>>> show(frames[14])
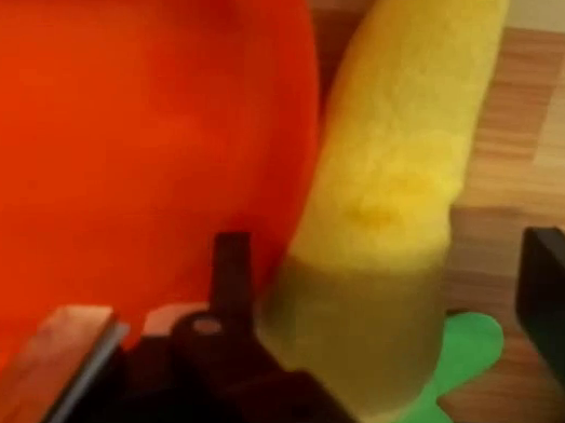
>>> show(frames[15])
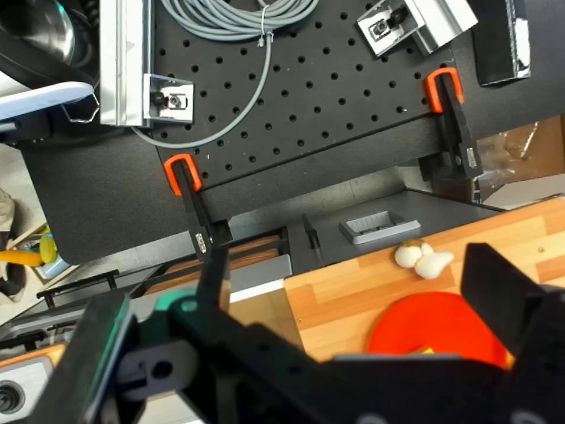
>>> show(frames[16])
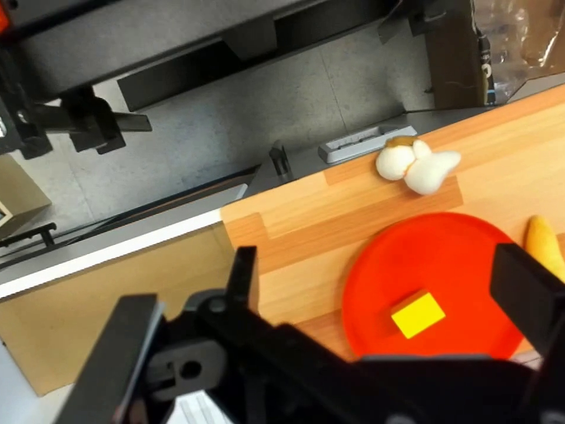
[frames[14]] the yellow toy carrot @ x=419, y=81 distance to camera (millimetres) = 149
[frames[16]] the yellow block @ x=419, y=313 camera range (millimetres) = 414
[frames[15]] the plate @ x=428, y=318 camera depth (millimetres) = 610
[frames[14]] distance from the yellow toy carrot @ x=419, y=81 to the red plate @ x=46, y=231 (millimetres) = 99
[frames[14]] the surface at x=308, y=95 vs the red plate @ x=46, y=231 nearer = surface at x=308, y=95
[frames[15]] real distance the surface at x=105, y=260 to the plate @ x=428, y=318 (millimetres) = 944
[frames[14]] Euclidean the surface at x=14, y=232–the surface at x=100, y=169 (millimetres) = 29
